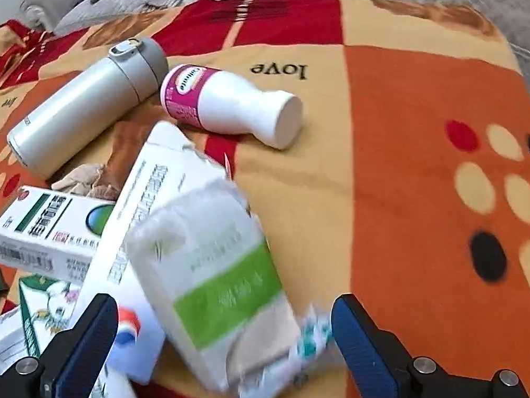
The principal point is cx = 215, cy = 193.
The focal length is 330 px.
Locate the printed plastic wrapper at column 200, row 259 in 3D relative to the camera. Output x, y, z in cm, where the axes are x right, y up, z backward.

(-0.7, -1.7, -12.3)

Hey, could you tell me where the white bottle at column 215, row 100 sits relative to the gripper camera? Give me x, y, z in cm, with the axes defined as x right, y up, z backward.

(-0.3, 8.0, -22.0)

